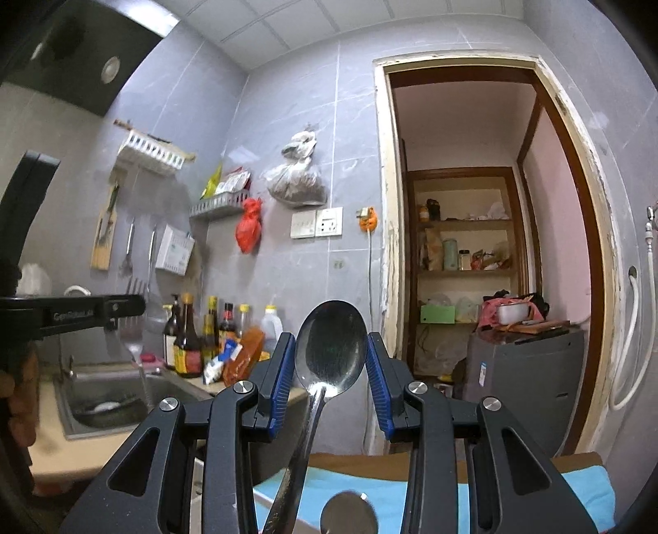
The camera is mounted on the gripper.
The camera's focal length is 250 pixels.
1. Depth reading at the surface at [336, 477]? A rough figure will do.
Close to 269mm.
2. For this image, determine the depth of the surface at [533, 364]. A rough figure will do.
Close to 699mm.
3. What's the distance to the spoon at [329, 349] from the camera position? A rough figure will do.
Roughly 112mm.
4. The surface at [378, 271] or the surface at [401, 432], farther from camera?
The surface at [378, 271] lies farther out.
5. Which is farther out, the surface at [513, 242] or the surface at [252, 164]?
The more distant is the surface at [513, 242].
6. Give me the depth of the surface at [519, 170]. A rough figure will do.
It's roughly 1380mm from the lens.
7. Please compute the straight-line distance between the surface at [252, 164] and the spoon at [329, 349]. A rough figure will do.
roughly 1003mm
